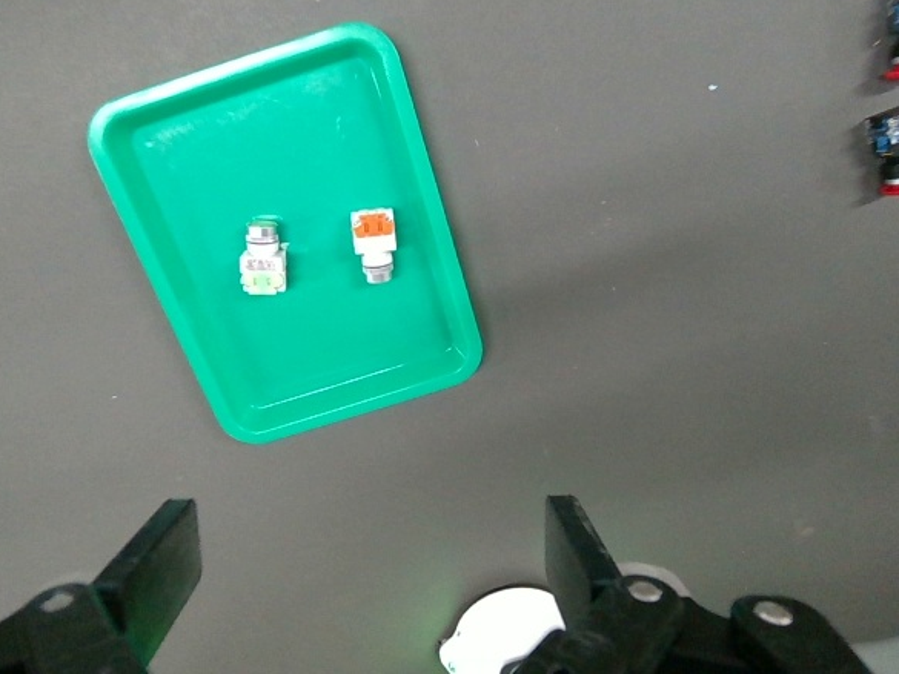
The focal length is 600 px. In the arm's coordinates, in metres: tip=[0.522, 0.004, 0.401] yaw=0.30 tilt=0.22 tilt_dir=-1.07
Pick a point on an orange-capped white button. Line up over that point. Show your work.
Orange-capped white button: at (374, 243)
Spot straight below the gripper: (379, 252)
Offset right in the image ≈ -0.005 m
Offset up in the image ≈ 0.008 m
Image right, in the arm's axes = (cos(yaw), sin(yaw)) = (cos(0.30), sin(0.30)) = (0.955, 0.296)
Image up, in the arm's axes = (-sin(yaw), cos(yaw)) = (-0.296, 0.955)
Move = offset right × image right + offset up × image up = -0.005 × (0.955, 0.296) + 0.008 × (-0.296, 0.955) = (-0.007, 0.006) m
New position = tip + move = (0.522, 0.004) + (-0.007, 0.006) = (0.515, 0.010) m
Distance to move = √((-0.007)² + 0.006²) = 0.009 m
Lined up before moving (within 0.02 m)? 0.009 < 0.02, so yes
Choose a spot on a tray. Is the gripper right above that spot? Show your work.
Tray: at (331, 137)
Spot straight below the gripper: (379, 252)
Offset right in the image ≈ -0.039 m
Offset up in the image ≈ 0.099 m
Image right, in the arm's axes = (cos(yaw), sin(yaw)) = (cos(0.30), sin(0.30)) = (0.955, 0.296)
Image up, in the arm's axes = (-sin(yaw), cos(yaw)) = (-0.296, 0.955)
Move = offset right × image right + offset up × image up = -0.039 × (0.955, 0.296) + 0.099 × (-0.296, 0.955) = (-0.067, 0.083) m
New position = tip + move = (0.522, 0.004) + (-0.067, 0.083) = (0.455, 0.087) m
Distance to move = √((-0.067)² + 0.083²) = 0.107 m
Lined up (within 0.02 m)? 0.107 ≥ 0.02, so no
